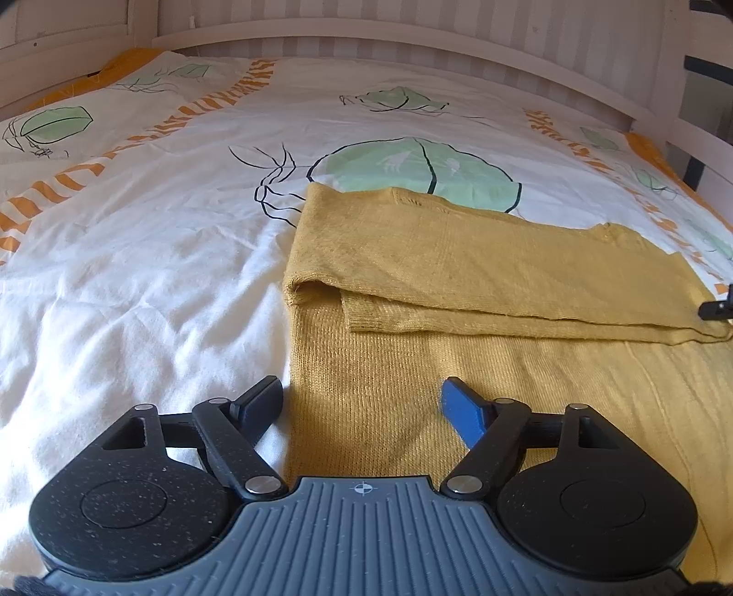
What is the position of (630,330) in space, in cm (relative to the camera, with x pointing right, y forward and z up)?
(17.9, 17.6, -1.7)

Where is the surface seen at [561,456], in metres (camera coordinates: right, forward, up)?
(0.046, 0.064, -0.035)

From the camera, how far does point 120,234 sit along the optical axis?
0.704 ft

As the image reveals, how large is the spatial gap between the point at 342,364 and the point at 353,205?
0.16 m

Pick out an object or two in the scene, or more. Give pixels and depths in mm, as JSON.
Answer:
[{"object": "white duvet cover", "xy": [138, 256], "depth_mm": 192}, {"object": "white slatted bed rail", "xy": [411, 49], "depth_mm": 858}, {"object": "mustard-yellow knit sweater", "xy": [480, 294], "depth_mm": 190}]

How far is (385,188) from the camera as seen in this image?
30.6cm

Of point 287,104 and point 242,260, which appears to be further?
point 287,104

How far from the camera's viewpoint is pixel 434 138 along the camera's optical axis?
0.48 m

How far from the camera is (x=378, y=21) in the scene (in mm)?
779

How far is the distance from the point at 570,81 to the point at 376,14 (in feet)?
2.24

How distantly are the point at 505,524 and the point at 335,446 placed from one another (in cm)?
8.1

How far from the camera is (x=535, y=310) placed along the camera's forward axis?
18.3 cm

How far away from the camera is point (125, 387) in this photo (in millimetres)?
122

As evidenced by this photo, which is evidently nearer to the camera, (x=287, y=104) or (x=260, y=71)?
(x=287, y=104)

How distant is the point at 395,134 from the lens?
47.2cm

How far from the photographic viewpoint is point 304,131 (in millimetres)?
452

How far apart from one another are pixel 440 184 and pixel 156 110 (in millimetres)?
584

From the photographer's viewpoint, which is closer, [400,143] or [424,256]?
[424,256]
